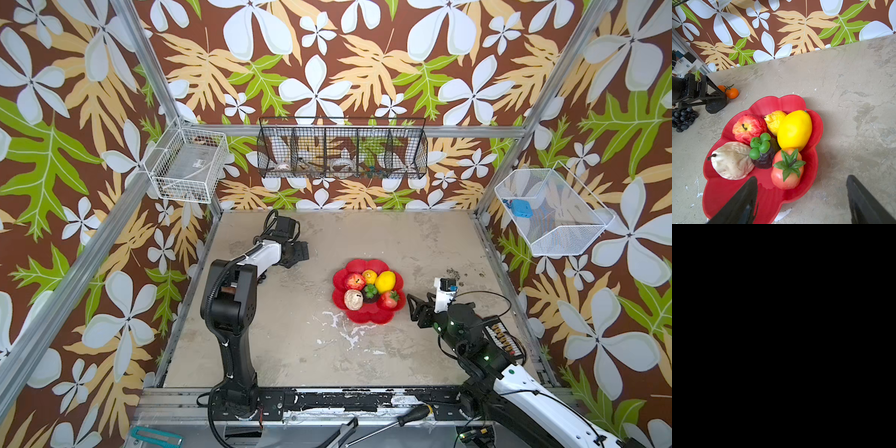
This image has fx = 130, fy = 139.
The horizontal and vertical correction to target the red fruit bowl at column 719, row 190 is 14.8cm left and 13.9cm down.
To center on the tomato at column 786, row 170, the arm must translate left.
